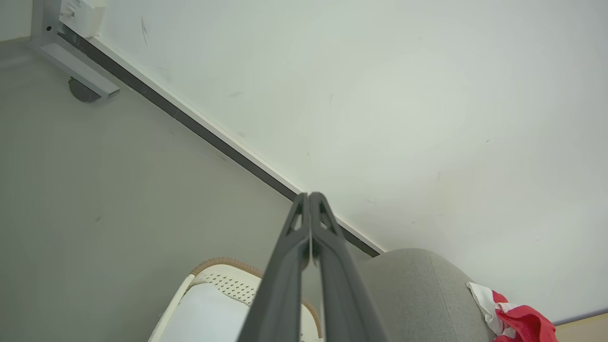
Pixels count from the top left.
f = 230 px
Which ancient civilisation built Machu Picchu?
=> The Inca
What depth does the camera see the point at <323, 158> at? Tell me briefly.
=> Around 74.8 cm.
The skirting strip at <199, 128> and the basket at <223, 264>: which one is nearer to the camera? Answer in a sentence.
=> The closer one is the basket.
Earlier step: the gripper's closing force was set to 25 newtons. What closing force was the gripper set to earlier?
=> It was set to 25 newtons.
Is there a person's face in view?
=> No, there isn't.
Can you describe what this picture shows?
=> A dark two-fingered gripper points toward a grey floor and a white wall, with a white container, a rounded grey piece of furniture and a red and white cloth nearby.
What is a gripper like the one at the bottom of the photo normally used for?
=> It is used for grasping and moving objects.
